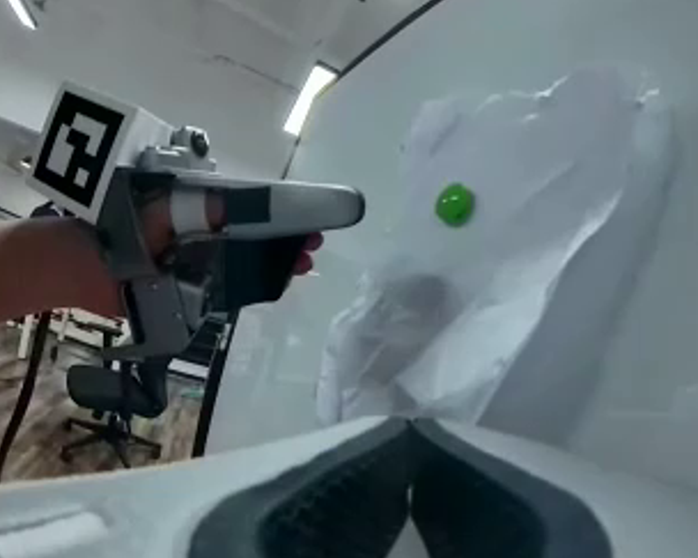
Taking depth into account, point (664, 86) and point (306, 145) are 24.0 inches apart.
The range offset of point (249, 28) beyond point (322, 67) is 29.5 inches.
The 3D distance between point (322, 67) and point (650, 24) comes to 99.9 inches.
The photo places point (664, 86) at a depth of 4.7 inches.
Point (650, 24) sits 5.1 inches from the camera.
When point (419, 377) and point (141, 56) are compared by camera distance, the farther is point (141, 56).
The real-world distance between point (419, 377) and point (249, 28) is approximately 155.1 inches.
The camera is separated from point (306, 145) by 25.6 inches.
